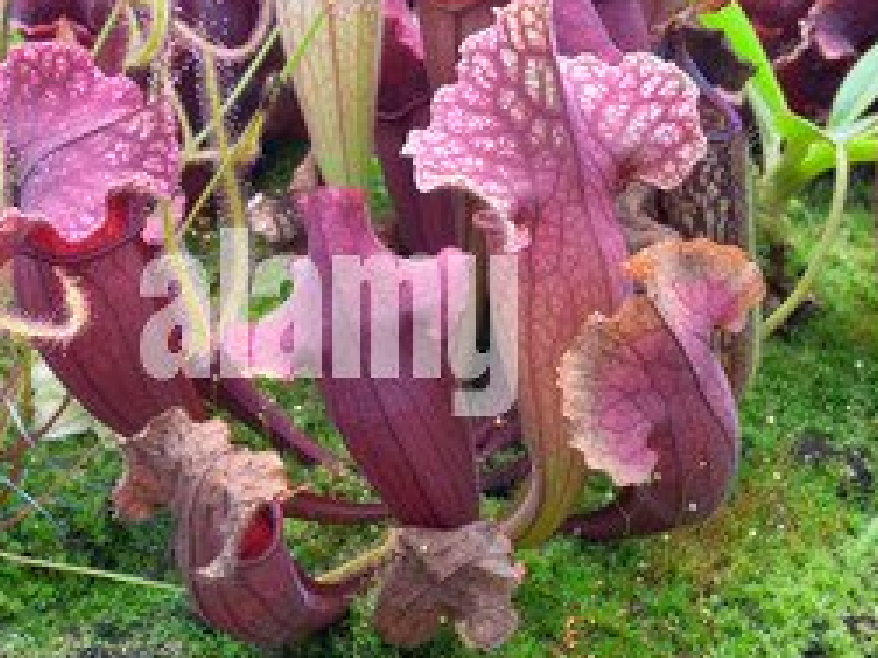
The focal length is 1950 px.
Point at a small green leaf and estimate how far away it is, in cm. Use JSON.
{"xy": [739, 40], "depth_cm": 59.6}
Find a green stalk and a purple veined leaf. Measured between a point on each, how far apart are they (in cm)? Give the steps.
Green stalk: at (820, 246), depth: about 58.0 cm
Purple veined leaf: at (554, 208), depth: about 47.0 cm
Gap in the image plane: about 9.2 cm
Depth gap = 58.0 - 47.0 = 11.0 cm
Total distance = sqrt(gap in the image plane^2 + depth gap^2) = sqrt(9.2^2 + 11.0^2) = 14.3 cm
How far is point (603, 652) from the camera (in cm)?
52.7
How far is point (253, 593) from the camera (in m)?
0.475
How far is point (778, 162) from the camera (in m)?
0.638
